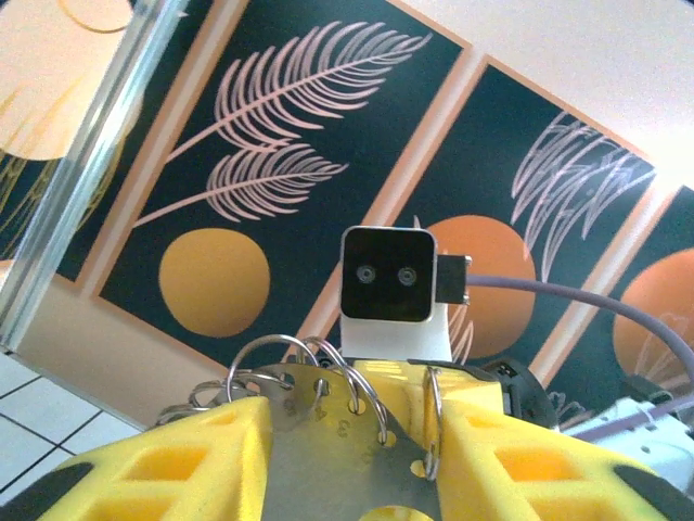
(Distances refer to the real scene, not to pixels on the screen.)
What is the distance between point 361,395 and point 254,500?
3.6 cm

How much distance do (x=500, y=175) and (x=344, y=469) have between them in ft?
2.045

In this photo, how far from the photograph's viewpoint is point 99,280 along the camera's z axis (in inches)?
26.92

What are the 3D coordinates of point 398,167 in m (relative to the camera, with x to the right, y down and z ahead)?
(0.081, -0.144, 0.651)

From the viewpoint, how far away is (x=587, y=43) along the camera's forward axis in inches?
24.50

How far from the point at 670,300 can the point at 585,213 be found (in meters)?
0.200

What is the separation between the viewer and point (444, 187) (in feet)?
2.143

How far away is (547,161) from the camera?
2.116 ft

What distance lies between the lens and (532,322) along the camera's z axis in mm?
680

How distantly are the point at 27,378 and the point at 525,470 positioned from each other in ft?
2.365

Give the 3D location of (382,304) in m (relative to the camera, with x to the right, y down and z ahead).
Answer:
(0.017, 0.018, 0.191)

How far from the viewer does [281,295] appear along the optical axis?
68.3 centimetres

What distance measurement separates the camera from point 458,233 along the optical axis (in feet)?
2.176

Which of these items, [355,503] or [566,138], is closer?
[355,503]

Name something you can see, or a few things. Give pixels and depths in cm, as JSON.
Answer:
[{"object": "holed metal plate", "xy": [325, 456], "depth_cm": 10.2}]

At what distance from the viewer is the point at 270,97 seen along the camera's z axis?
64.0 centimetres

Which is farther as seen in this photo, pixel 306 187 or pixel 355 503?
pixel 306 187

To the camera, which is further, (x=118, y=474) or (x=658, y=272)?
(x=658, y=272)
